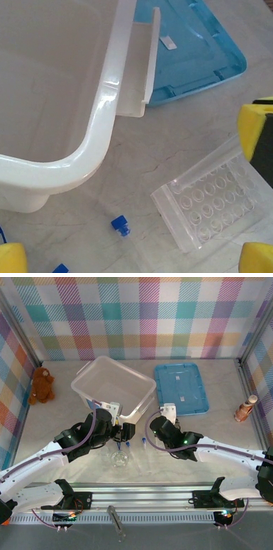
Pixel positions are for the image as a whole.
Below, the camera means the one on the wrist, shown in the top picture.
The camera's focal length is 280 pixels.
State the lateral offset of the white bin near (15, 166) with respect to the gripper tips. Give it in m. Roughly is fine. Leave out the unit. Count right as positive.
-0.05
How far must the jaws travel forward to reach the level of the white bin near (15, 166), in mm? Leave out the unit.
39
